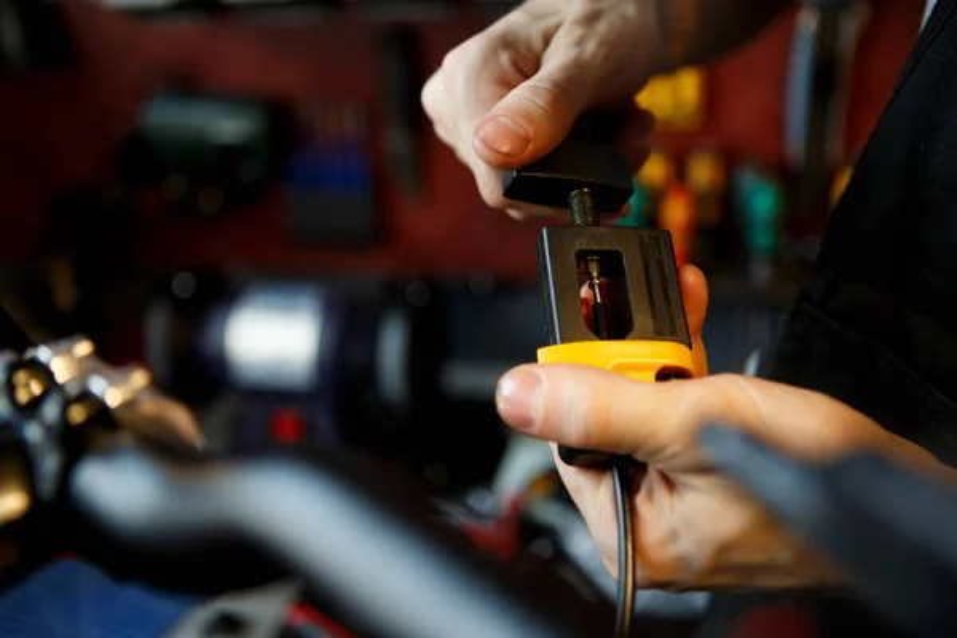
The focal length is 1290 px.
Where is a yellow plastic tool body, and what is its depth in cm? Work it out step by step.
Position in the image: (626, 358)
Opposite edges: (538, 351), (693, 364)
Span in pixels = √((693 − 538)² + (364 − 351)²) = 156 px
Real span ≈ 4.0 cm
Depth = focal length × real span ÷ span in pixels = 1290 × 4.0 ÷ 156 = 33.1 cm
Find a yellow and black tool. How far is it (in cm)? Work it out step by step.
Position in the image: (608, 273)
Opposite edges: (563, 145), (611, 464)
Span in pixels = √((611 − 563)² + (464 − 145)²) = 323 px
Real span ≈ 8.7 cm
Depth = focal length × real span ÷ span in pixels = 1290 × 8.7 ÷ 323 = 34.7 cm
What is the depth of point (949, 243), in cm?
37.4
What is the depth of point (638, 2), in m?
0.458
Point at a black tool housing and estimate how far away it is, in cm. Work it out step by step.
Position in the image: (632, 270)
Opposite edges: (539, 263), (683, 302)
Span in pixels = √((683 − 539)² + (302 − 263)²) = 149 px
Real span ≈ 4.0 cm
Depth = focal length × real span ÷ span in pixels = 1290 × 4.0 ÷ 149 = 34.6 cm
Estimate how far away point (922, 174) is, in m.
0.388
